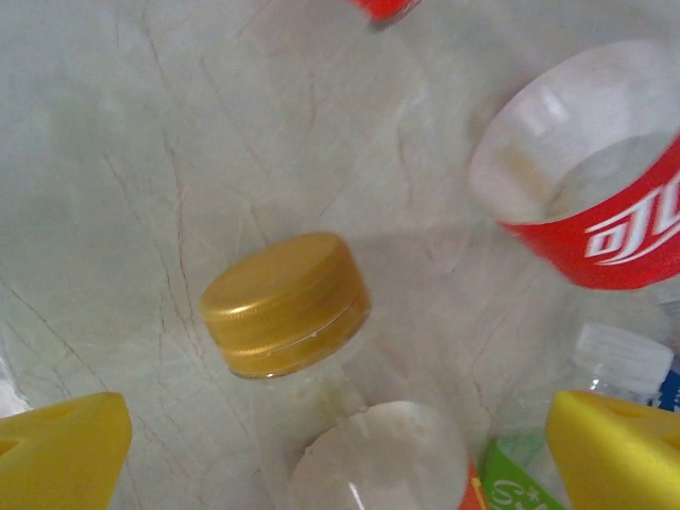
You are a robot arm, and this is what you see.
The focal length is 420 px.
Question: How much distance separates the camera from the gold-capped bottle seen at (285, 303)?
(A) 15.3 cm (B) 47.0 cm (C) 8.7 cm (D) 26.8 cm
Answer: C

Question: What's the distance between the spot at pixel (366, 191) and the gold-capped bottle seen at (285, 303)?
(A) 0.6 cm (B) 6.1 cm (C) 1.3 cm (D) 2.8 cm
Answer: B

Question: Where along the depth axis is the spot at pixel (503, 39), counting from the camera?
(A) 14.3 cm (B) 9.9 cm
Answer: A

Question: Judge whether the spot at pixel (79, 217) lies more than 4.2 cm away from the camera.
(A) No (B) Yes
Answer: B

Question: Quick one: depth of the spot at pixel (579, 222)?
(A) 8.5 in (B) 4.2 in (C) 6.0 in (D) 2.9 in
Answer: B

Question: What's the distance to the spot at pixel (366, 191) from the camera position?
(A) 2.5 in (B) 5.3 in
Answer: B

